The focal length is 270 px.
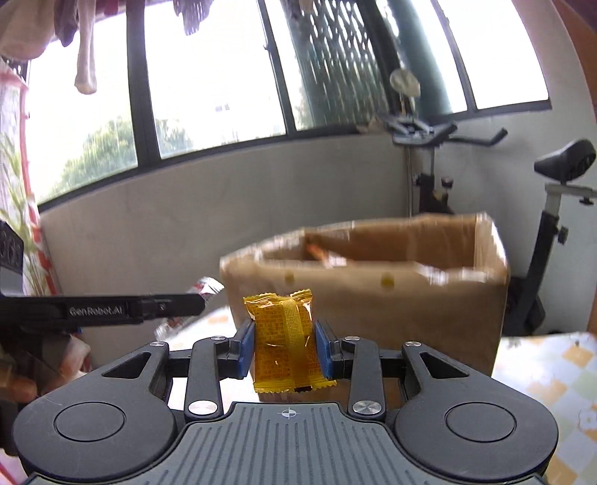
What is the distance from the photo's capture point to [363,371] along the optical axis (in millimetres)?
77

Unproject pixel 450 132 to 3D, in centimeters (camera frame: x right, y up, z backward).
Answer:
(48.0, 40.0, -67.4)

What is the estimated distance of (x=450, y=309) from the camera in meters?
0.18

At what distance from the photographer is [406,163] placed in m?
1.41

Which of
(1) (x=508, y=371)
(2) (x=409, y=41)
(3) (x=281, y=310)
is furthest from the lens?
(2) (x=409, y=41)

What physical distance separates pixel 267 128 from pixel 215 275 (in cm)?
78.8

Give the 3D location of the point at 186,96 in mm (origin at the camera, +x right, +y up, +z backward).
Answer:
(-522, 874, -1198)

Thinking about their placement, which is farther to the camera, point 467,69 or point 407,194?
point 407,194

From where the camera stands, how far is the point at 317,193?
1.31 metres

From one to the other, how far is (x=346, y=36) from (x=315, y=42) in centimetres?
24.7

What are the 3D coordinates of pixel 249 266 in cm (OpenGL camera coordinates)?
(-3.8, 0.1, -27.8)

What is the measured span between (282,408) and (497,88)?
148.9cm

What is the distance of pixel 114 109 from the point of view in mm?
1099

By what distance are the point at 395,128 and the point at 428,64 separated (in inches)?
26.89

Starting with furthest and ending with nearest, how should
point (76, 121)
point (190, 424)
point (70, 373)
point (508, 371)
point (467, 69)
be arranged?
point (76, 121) > point (467, 69) > point (508, 371) > point (70, 373) > point (190, 424)

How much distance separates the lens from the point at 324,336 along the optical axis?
11.1 centimetres

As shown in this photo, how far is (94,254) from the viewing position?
1.07 meters

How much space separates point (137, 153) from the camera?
1.19 m

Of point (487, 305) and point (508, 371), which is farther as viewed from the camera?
point (508, 371)

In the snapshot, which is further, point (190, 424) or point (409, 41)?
point (409, 41)

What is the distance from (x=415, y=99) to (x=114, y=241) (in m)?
1.76

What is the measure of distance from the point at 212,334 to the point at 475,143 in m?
1.21

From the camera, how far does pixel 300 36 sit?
1314 millimetres
